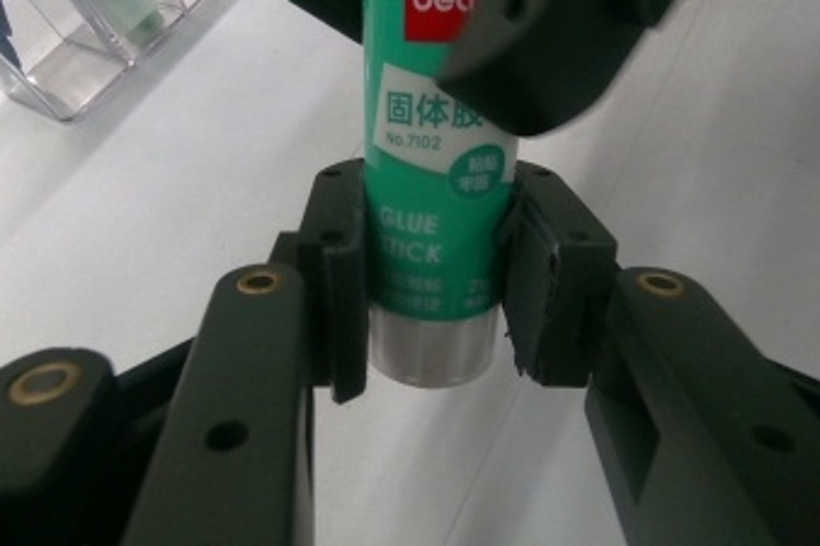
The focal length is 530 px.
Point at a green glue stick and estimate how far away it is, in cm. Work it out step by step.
Pixel: (440, 151)
Edges: (365, 175), (513, 175)
Span in pixels = 513 - 365 = 148 px
Real span ~ 2.7 cm
Distance from the camera = focal length * real span / span in pixels = 530 * 2.7 / 148 = 9.7 cm
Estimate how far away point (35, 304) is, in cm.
19.5
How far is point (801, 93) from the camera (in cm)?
18.3
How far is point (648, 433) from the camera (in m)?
0.077
